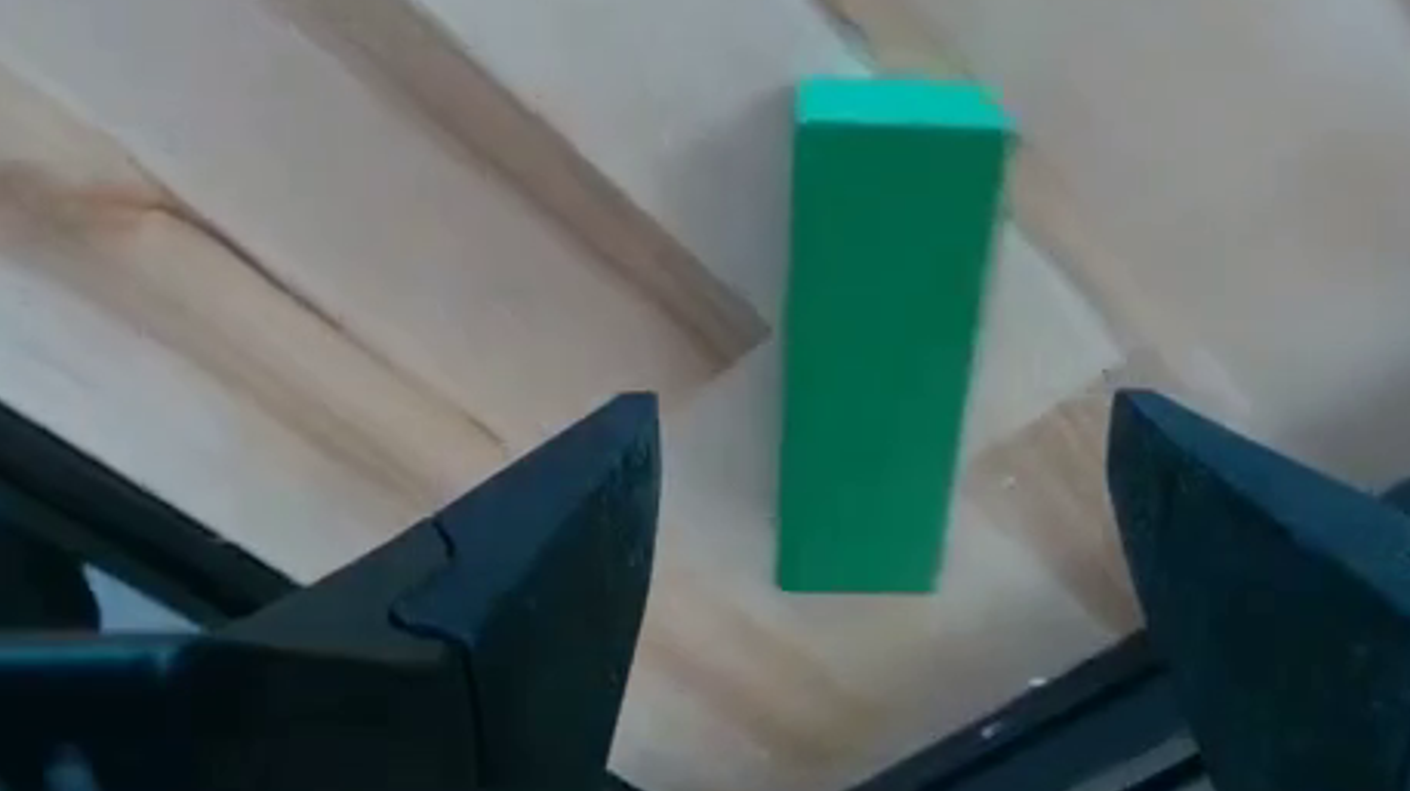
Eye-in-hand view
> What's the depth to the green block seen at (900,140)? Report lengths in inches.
Approx. 4.7 in.
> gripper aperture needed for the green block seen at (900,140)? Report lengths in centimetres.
Approx. 2.5 cm.
